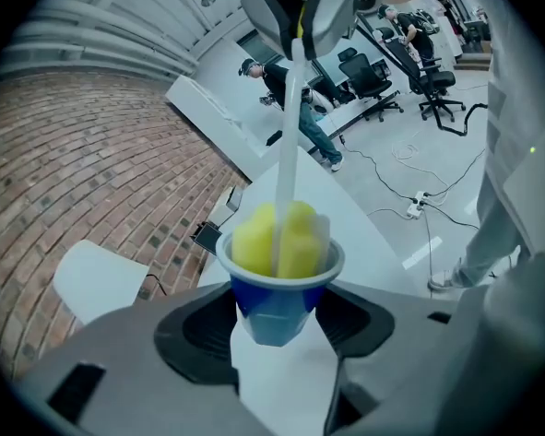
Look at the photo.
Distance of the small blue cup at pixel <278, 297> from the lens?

7.0 cm

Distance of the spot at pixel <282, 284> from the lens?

6.3 cm

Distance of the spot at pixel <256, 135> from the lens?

209.0 cm

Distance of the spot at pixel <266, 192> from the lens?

60.8 cm

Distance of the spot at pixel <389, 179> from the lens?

100.5 cm

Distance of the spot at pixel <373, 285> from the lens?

14.9 cm

